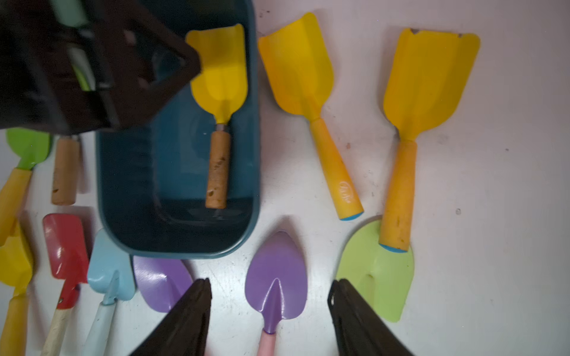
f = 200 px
Operator: the move, not forward, that aims the claw at the yellow shovel blade @ x=220, y=84?
Robot: left 66mm and up 75mm
Operator: how far forward along the approach axis is the yellow shovel blade @ x=220, y=84 relative to the finger tips
Robot: around 187mm
Operator: how far is the hand from the yellow plastic shovel @ x=434, y=58 at the finger tips
Robot: around 246mm
